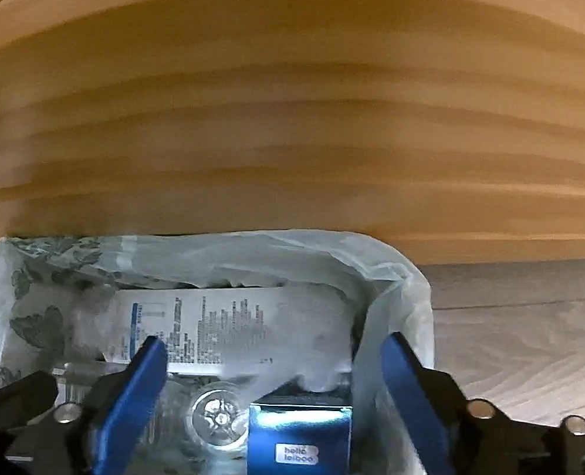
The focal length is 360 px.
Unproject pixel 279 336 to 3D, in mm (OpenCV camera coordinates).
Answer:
(-9, 72, 256)

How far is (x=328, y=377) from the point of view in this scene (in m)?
0.25

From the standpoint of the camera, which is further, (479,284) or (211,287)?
(479,284)

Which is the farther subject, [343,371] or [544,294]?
[544,294]

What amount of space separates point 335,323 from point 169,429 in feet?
0.51

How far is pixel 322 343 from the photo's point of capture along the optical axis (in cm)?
25.4

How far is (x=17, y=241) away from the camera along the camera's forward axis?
8.10 inches

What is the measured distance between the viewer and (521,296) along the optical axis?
0.36m

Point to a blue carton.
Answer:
(299, 451)

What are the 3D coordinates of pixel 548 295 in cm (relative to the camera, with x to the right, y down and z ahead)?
(31.7, 7.0, 36.1)

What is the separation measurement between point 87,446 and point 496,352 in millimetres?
387

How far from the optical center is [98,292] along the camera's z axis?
0.26m

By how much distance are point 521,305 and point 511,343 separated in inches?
1.91

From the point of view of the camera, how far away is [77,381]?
9.06 inches

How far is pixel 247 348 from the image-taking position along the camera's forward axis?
0.26m

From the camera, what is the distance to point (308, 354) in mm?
253

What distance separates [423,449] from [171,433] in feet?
0.75
